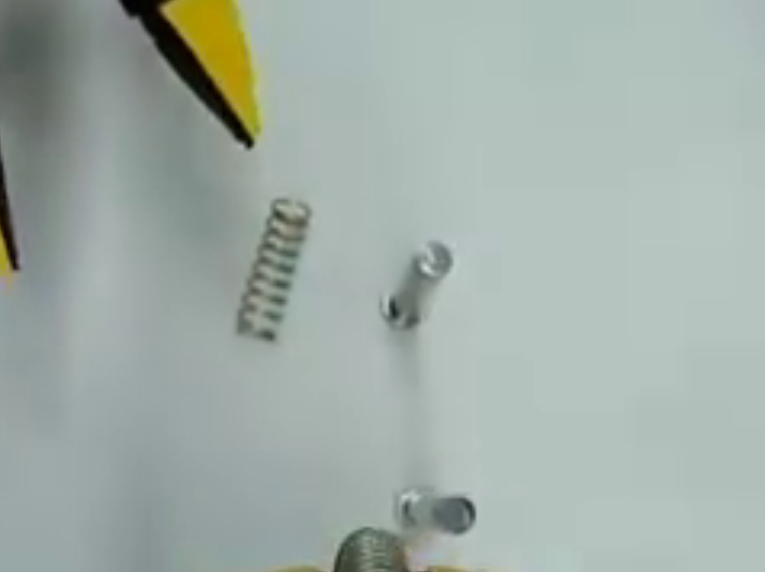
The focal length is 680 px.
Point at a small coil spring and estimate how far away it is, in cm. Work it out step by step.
Pixel: (261, 313)
Opposite edges: (254, 335), (293, 199)
Apparent size = √((293 − 254)² + (335 − 199)²) = 141 px
Real size ≈ 5.3 cm
Depth = focal length × real size / apparent size = 680 × 5.3 / 141 = 25.6 cm
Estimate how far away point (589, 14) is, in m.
0.311
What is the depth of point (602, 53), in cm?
30.3
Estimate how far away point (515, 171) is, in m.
0.277
